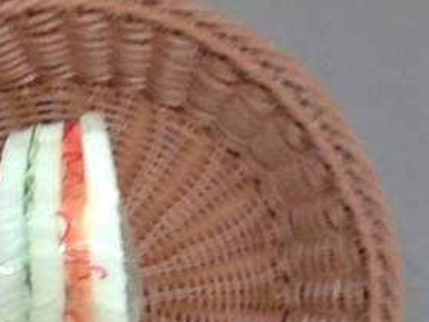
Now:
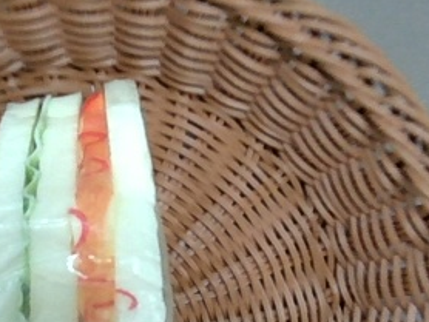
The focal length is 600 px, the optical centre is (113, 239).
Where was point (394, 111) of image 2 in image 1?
[323, 126]
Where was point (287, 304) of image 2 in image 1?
[241, 277]
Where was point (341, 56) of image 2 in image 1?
[284, 82]
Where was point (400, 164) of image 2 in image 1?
[328, 166]
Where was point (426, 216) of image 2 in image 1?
[347, 207]
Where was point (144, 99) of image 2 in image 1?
[131, 108]
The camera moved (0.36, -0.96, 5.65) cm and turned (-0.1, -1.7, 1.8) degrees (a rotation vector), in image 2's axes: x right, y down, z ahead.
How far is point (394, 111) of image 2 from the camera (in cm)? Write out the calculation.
Same point in image 1: (323, 126)
Lens distortion: small
Corrected for the turn = (323, 126) rotated by (0.1, 1.7, -1.8) degrees = (340, 117)
Shift in x = 340 - 394 = -54 px
Pixels from centre = 340 - 113 = 227 px
Depth = (focal length * move right - pixels from centre * move ahead) / shift = (600 * 0.36 - 227 * 5.65) / (-54) = (216 - 1282.55) / (-54) = -1066.55 / (-54) = 19.8 cm
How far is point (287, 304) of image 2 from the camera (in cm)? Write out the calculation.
Same point in image 1: (241, 277)
Lens distortion: small
Corrected for the turn = (241, 277) rotated by (0.1, 1.7, -1.8) degrees = (261, 272)
Shift in y = 272 - 304 = -32 px
Pixels from centre = 272 - 239 = 33 px
Depth = (focal length * move down - pixels from centre * move ahead) / shift = (600 * (-0.96) - 33 * 5.65) / (-32) = (-576 - 186.45) / (-32) = -762.45 / (-32) = 23.8 cm
